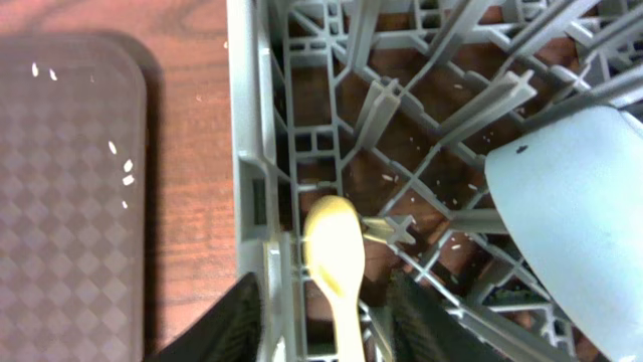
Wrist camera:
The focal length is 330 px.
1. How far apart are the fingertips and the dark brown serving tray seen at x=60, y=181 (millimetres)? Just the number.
213
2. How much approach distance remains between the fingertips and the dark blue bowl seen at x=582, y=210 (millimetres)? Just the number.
25
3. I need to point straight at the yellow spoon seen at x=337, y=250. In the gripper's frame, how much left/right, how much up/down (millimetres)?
right: 9, then down: 32
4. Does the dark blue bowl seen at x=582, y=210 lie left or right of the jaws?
right
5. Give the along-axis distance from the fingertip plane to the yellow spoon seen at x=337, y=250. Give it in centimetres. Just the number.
6.6
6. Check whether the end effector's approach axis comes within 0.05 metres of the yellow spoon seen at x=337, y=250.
yes
